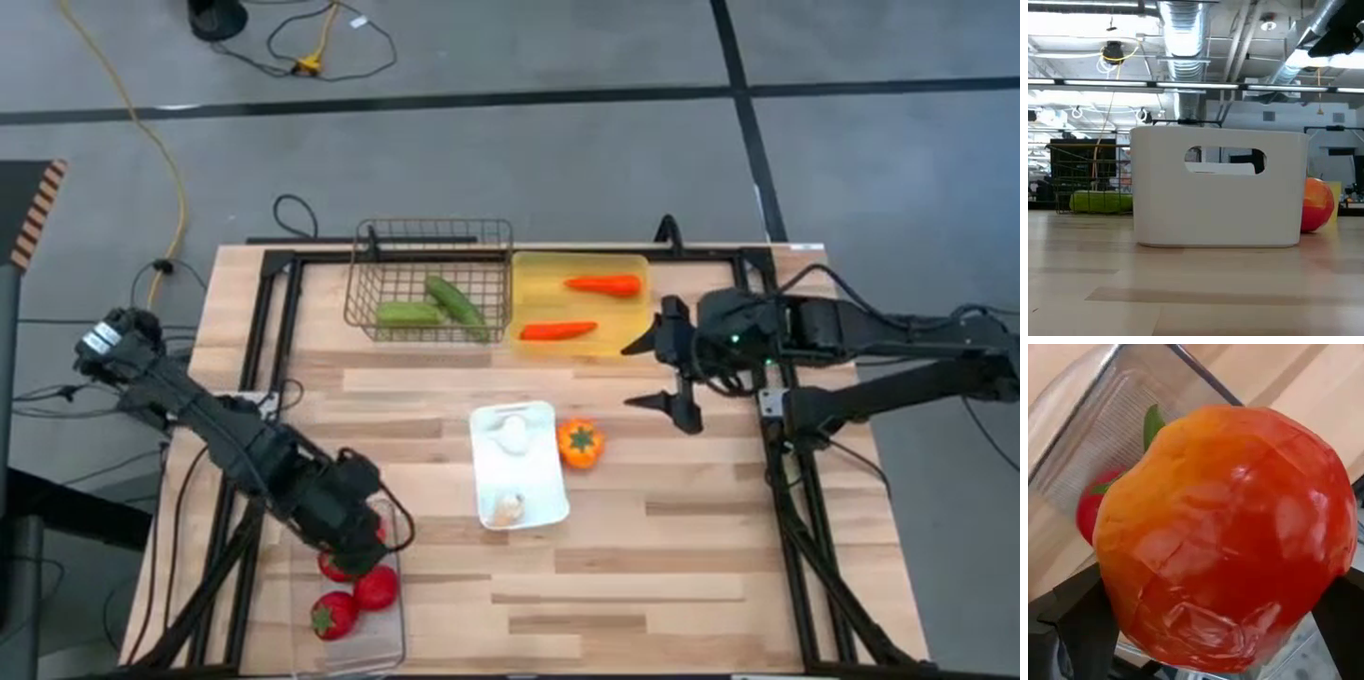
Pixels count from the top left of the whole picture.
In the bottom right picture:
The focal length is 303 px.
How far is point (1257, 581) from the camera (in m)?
0.071
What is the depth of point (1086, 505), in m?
0.204
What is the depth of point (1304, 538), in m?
0.071
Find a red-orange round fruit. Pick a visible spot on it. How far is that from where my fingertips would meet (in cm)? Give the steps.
Where the fingertips would meet: pixel (1216, 568), depth ~ 11.0 cm
Red-orange round fruit: pixel (1223, 536), depth ~ 6.9 cm
Ahead = object depth - fingertip depth = 6.9 - 11.0 = -4.1 cm
Right of the fingertips ~ -0.2 cm
Down from the fingertips ~ -1.4 cm
Straight-line distance = sqrt(ahead**2 + right**2 + down**2) = sqrt((-4.1)**2 + (-0.2)**2 + (-1.4)**2) = 4.3 cm
